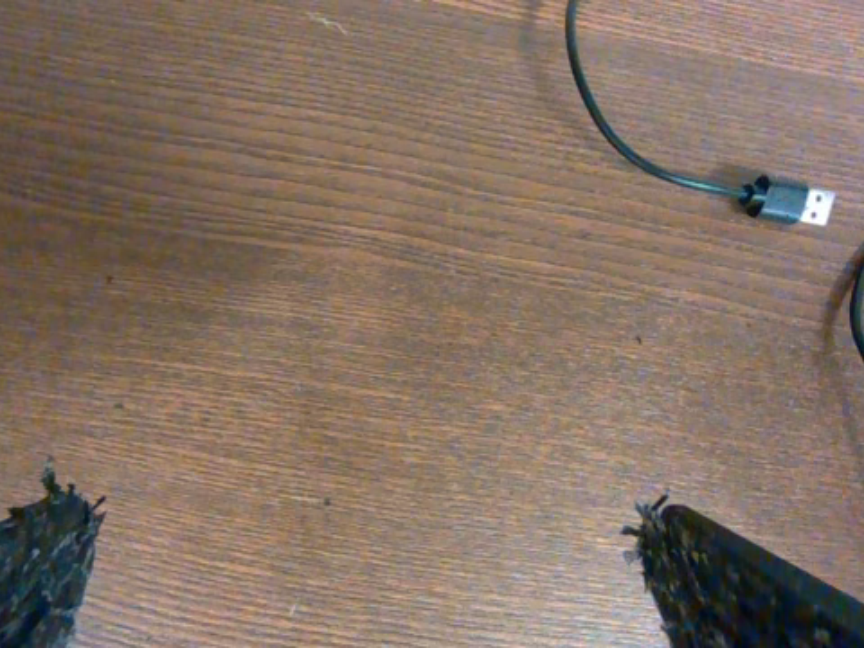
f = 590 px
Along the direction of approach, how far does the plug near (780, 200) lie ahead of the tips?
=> 13.7 centimetres
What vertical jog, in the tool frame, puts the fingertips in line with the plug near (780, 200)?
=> 2.1 centimetres up
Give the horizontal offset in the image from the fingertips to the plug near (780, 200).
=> 14.4 centimetres to the right
